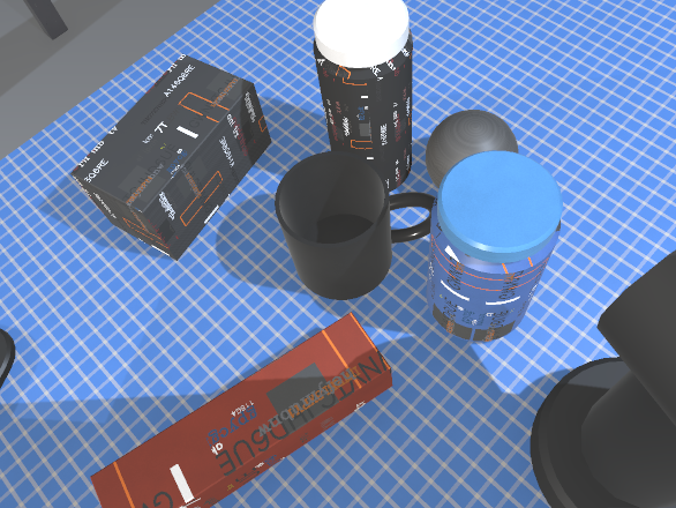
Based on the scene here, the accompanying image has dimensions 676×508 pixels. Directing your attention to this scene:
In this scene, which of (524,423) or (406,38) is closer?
(406,38)

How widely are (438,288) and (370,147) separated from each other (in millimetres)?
112

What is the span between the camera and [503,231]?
30.6 cm

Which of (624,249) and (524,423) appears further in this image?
(624,249)

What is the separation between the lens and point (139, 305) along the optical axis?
454 millimetres

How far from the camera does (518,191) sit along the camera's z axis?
31.6 cm

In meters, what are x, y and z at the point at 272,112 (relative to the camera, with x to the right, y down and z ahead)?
(-0.057, -0.123, 0.529)

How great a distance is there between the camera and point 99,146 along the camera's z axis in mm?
437

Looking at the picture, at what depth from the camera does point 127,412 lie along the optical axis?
41.6 cm

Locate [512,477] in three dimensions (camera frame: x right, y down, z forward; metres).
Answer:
(0.106, 0.136, 0.373)

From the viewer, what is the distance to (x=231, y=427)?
0.36m

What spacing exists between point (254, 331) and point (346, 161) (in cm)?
13.7

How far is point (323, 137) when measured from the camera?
0.51 meters

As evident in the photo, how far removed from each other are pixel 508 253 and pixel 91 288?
12.53 inches

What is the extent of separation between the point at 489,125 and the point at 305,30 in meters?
0.24

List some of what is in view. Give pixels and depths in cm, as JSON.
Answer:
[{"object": "mug", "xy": [342, 214], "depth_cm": 46.9}, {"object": "jar", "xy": [490, 243], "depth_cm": 30.4}, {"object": "box", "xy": [177, 155], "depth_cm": 42.6}]

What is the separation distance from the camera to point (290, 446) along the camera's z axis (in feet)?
1.24
